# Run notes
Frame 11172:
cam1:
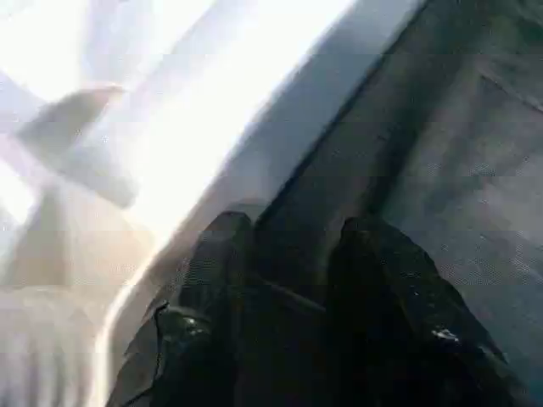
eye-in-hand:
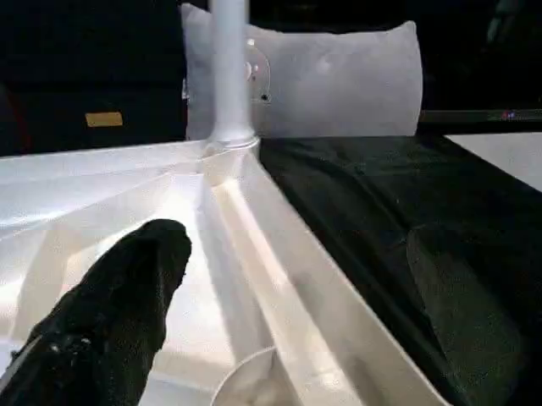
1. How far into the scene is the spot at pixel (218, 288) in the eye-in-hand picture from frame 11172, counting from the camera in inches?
9.3 inches
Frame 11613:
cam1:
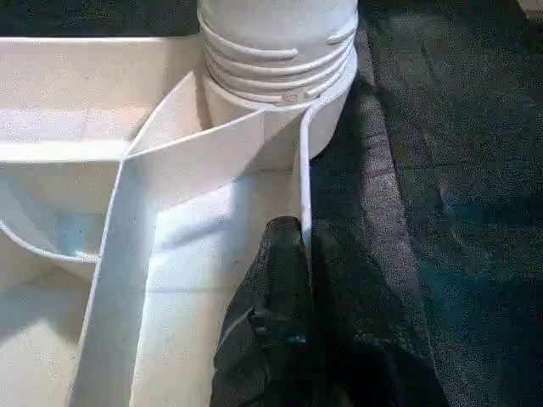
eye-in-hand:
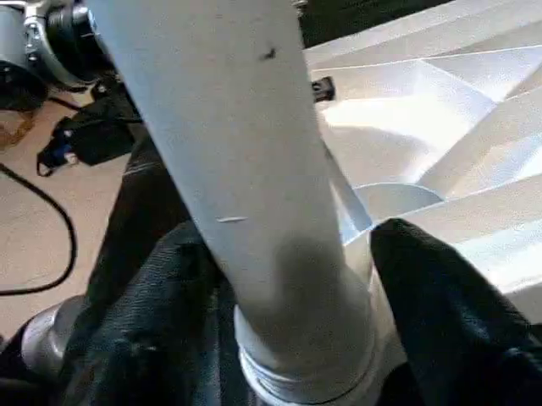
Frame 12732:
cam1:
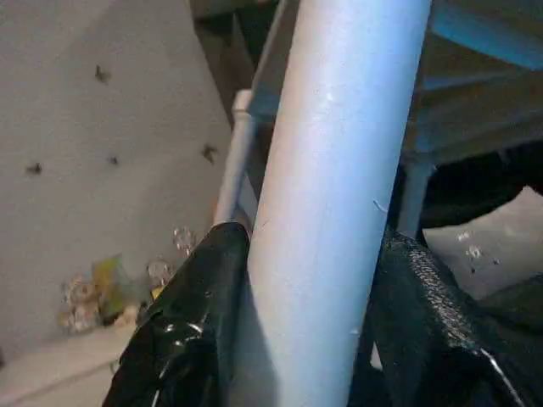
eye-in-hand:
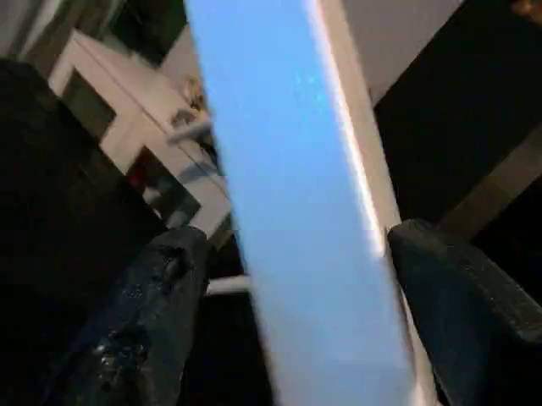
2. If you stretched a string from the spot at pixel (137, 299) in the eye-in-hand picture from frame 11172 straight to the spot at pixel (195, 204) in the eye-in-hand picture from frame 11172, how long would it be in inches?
9.8 inches
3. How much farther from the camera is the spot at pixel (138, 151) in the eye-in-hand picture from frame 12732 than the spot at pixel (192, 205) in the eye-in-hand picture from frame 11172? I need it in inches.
16.4 inches
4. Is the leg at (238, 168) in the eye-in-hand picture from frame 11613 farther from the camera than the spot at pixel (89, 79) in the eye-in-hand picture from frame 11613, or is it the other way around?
the spot at pixel (89, 79) in the eye-in-hand picture from frame 11613
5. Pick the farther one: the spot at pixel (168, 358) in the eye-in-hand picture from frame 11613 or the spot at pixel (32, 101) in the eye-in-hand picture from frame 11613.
the spot at pixel (32, 101) in the eye-in-hand picture from frame 11613
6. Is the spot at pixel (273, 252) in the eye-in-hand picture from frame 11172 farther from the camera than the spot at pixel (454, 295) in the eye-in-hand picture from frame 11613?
yep
